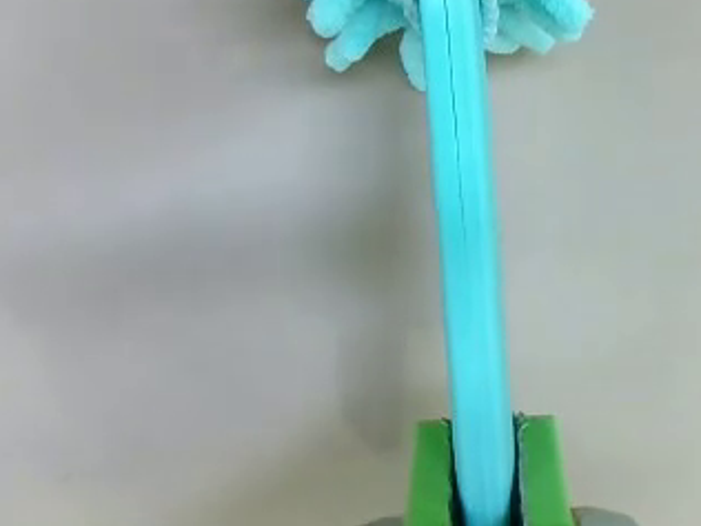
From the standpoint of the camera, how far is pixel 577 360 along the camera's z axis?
204mm

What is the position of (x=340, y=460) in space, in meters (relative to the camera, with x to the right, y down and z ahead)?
(-0.003, 0.050, 0.200)

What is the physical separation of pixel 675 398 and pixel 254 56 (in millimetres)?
145

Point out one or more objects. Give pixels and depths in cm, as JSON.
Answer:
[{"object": "teal duster", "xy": [462, 260], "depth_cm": 12.8}]

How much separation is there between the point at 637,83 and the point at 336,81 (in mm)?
82

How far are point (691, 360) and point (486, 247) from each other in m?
0.11

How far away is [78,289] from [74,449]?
1.60 inches

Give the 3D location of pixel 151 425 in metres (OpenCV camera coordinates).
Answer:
(-0.050, 0.041, 0.197)

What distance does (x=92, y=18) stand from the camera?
19.5 centimetres

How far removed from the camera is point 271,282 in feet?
0.65

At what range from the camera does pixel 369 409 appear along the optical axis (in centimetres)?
20.1

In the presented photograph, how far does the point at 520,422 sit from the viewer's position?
137mm

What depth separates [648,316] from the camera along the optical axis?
0.675ft

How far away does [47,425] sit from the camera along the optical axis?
0.20 metres

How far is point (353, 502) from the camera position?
200 mm
